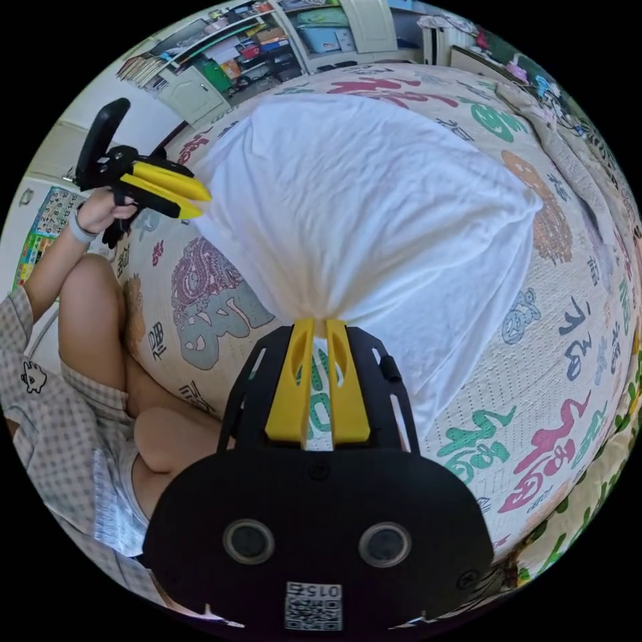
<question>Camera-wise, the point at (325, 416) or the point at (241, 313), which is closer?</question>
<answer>The point at (325, 416).</answer>
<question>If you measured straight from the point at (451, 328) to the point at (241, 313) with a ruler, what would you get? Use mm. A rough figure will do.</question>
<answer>228 mm.</answer>
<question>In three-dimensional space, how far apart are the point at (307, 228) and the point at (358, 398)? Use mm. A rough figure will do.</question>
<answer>178 mm.</answer>
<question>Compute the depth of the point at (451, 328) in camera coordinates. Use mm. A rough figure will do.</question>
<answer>160 mm.</answer>
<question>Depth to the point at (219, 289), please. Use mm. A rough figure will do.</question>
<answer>220 mm.</answer>
